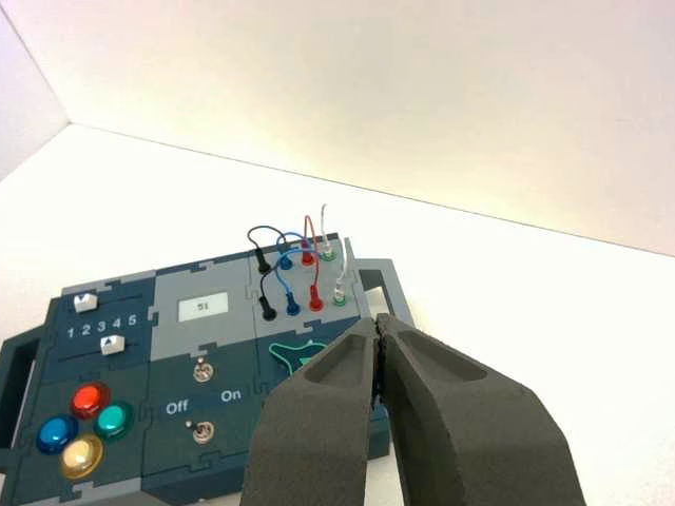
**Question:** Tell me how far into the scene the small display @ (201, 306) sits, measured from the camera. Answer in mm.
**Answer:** 448

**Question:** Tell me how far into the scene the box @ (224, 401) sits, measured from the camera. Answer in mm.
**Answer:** 383

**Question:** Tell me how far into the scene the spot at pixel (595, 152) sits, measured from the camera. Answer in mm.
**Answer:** 480

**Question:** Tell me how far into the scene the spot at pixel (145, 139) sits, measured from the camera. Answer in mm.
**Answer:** 778

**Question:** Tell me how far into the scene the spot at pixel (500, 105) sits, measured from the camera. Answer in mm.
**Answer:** 485

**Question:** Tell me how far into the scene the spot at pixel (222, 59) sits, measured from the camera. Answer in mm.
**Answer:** 587

